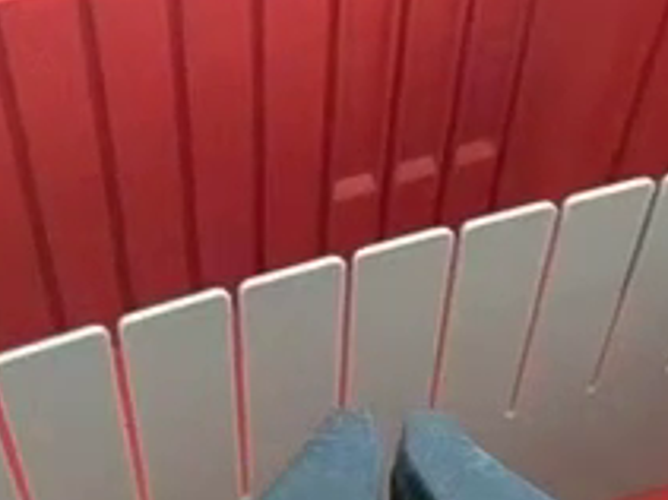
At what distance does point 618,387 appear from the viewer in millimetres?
369

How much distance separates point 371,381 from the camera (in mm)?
308

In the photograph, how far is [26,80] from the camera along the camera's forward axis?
1.171 ft

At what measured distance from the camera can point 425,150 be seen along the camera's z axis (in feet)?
1.57

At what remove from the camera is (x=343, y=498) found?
82 mm

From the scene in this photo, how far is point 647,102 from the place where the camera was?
447 mm

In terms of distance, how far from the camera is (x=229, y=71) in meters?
0.40

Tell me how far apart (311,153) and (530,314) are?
0.16m

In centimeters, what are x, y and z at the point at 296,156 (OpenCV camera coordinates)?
(-1.7, -3.9, 44.2)

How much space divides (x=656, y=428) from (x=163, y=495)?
0.664 ft

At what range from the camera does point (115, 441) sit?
10.85 inches

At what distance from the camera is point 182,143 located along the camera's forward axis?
0.41 metres

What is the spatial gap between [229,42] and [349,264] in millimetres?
149

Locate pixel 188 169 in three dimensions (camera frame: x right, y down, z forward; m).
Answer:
(-0.059, -0.032, 0.419)

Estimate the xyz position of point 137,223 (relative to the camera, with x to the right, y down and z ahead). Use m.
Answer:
(-0.081, -0.011, 0.422)

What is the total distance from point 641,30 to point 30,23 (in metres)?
0.25
